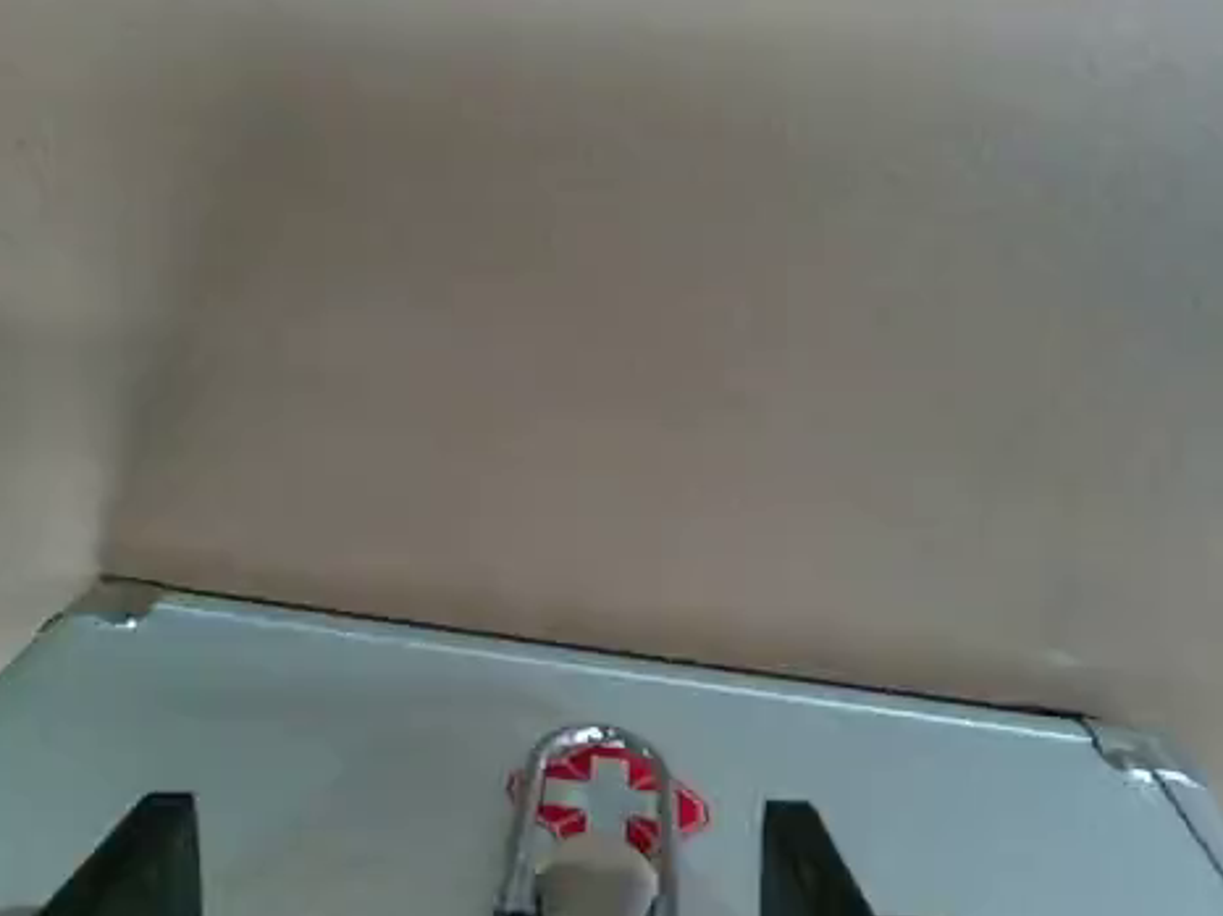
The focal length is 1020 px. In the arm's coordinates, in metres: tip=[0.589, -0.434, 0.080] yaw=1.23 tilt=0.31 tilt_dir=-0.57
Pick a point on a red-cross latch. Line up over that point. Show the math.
Red-cross latch: pixel (591, 833)
Where the gripper would land: (534, 571)
Error right in the image: about 0.015 m
Error up in the image: about -0.007 m
Image right, in the arm's axes = (cos(yaw), sin(yaw)) = (cos(1.23), sin(1.23)) = (0.334, 0.942)
Image up, in the arm's axes = (-sin(yaw), cos(yaw)) = (-0.942, 0.334)
Move = error right * image right + error up * image up = 0.015 * (0.334, 0.942) + (-0.007) * (-0.942, 0.334) = (0.012, 0.012) m
New position = tip + move = (0.589, -0.434) + (0.012, 0.012) = (0.601, -0.422) m
Distance to move = sqrt(0.012^2 + 0.012^2) = 0.017 m
Already lined up (within 0.02 m)? 0.017 < 0.02, so yes
